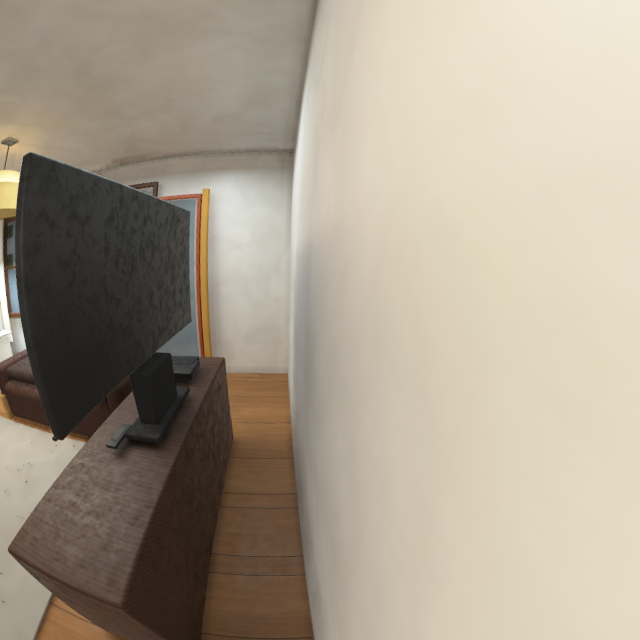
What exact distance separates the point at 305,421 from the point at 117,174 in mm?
3949

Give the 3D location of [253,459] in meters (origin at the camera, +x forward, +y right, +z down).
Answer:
(2.005, -0.530, 1.111)

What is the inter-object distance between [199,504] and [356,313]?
1.402 m

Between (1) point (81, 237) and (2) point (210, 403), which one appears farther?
(2) point (210, 403)

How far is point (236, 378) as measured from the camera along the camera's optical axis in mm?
3429

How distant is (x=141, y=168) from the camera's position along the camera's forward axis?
2759 mm

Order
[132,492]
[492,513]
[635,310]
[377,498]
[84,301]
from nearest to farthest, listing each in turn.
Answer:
[635,310]
[492,513]
[377,498]
[84,301]
[132,492]

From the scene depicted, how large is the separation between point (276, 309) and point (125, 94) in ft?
9.327

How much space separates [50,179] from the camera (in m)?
0.410

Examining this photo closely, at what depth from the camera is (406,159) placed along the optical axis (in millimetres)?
151

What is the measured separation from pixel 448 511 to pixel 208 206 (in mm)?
3459

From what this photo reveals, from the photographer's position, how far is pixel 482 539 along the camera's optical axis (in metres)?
0.073

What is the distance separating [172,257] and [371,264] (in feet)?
4.804

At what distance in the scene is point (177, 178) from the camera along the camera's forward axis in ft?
9.453

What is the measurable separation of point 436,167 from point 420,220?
32 millimetres

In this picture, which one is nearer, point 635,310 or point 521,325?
point 635,310

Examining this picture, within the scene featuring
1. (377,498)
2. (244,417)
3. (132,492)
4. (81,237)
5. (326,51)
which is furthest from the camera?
(244,417)

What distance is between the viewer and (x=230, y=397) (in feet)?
9.673

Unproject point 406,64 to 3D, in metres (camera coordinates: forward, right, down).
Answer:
(0.127, 0.058, -0.172)

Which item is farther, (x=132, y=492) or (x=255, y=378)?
(x=255, y=378)

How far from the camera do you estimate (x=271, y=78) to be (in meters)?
1.419

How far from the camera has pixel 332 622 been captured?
0.333m

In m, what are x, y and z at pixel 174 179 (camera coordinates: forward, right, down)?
(2.878, -1.817, -1.754)
